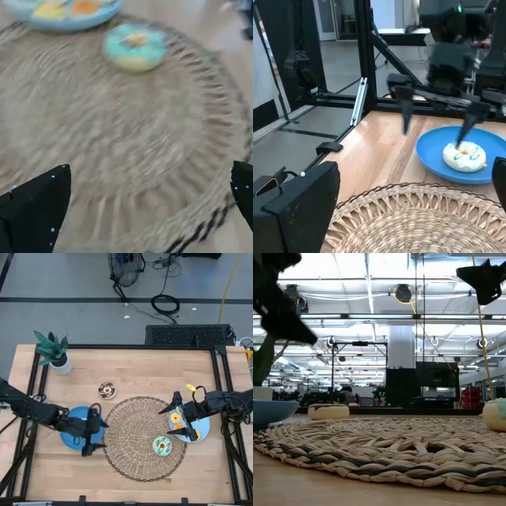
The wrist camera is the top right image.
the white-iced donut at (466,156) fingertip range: 0.337 m
